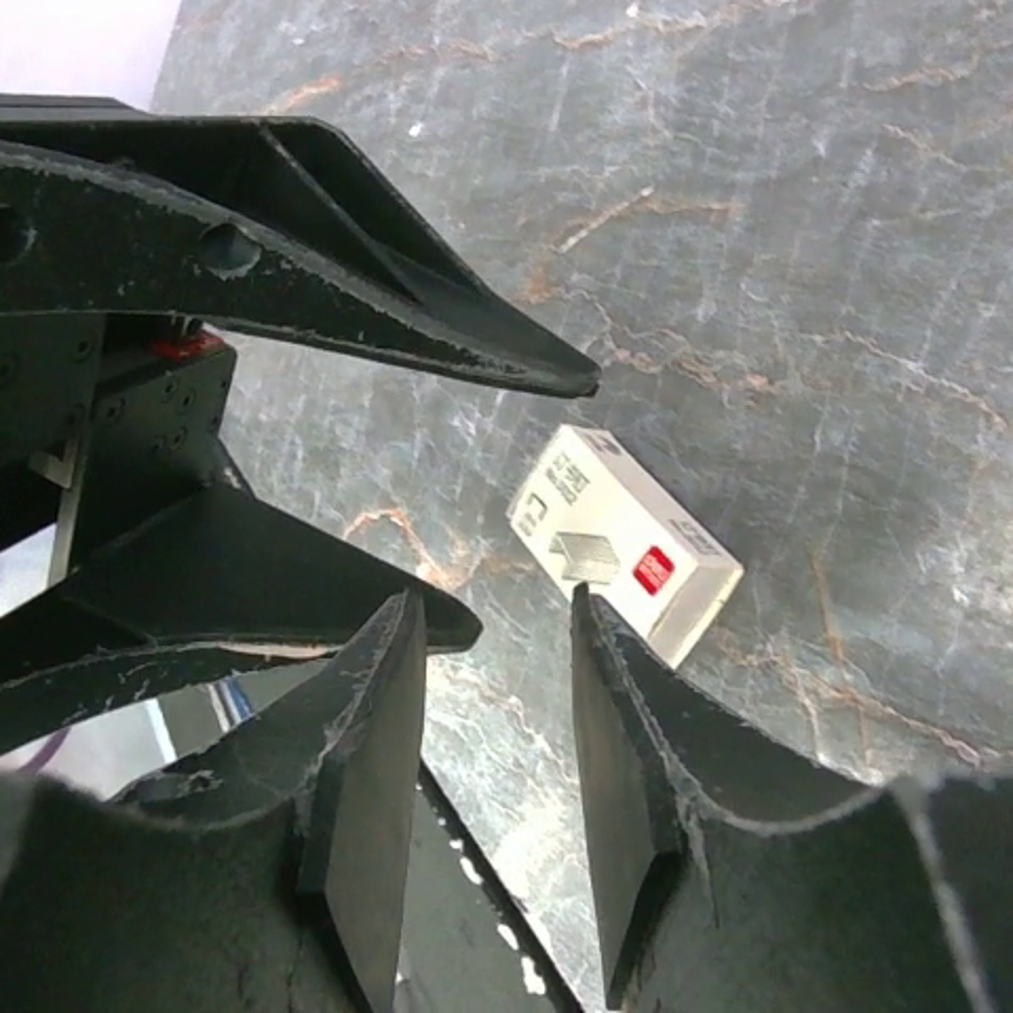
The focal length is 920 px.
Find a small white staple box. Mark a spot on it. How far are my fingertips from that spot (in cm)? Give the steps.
Where the fingertips would meet: pixel (496, 612), depth ~ 15.0 cm
Small white staple box: pixel (606, 528), depth ~ 20.1 cm
Forward = object depth - fingertip depth = 20.1 - 15.0 = 5.1 cm
Right of the fingertips ~ 2.4 cm
Down from the fingertips ~ -1.3 cm
Straight-line distance = sqrt(forward**2 + right**2 + down**2) = sqrt(5.1**2 + 2.4**2 + (-1.3)**2) = 5.8 cm
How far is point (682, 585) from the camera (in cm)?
18.4
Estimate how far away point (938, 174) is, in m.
0.171
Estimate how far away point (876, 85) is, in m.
0.184
